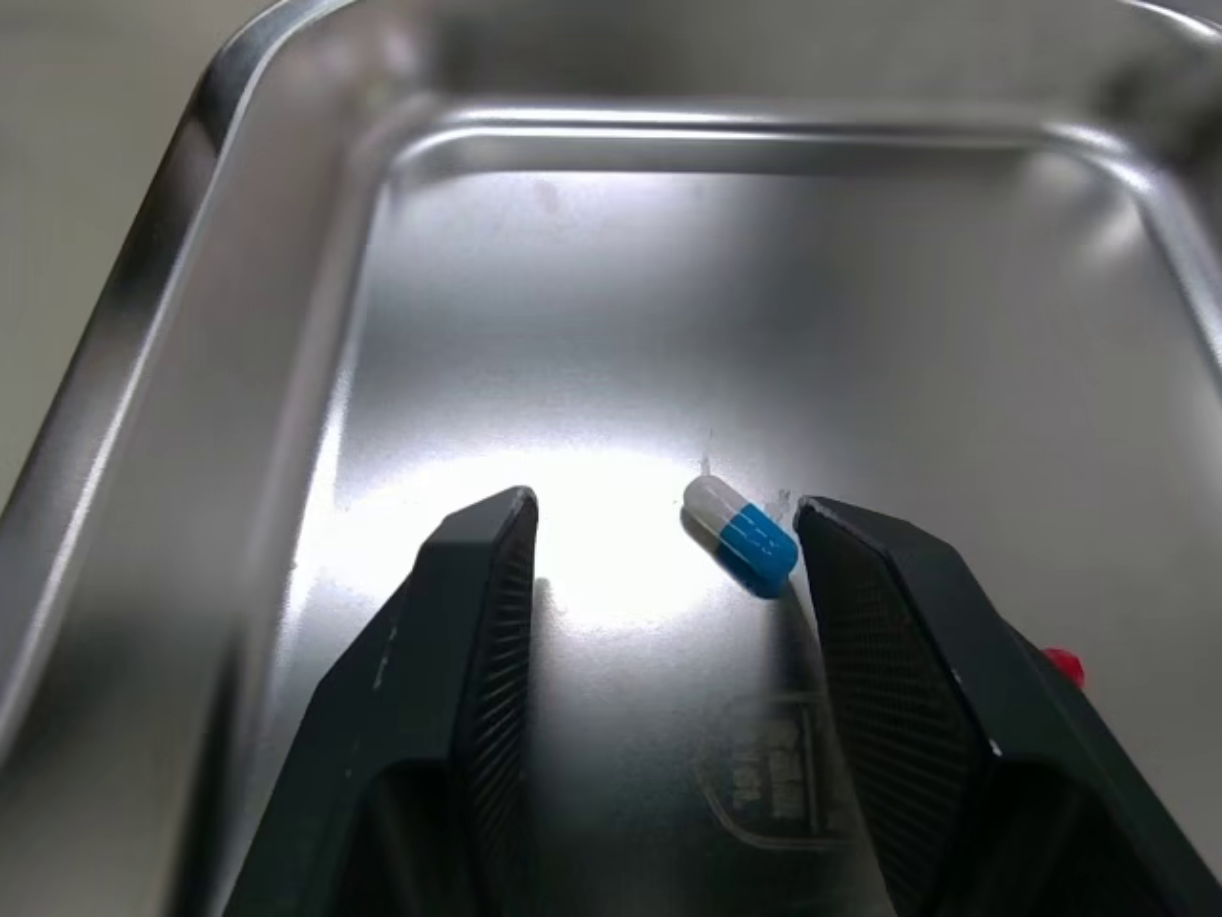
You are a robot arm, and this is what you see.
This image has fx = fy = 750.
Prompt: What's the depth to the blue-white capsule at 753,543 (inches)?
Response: Around 4.1 in.

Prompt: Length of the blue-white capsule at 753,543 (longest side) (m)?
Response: Around 0.019 m long.

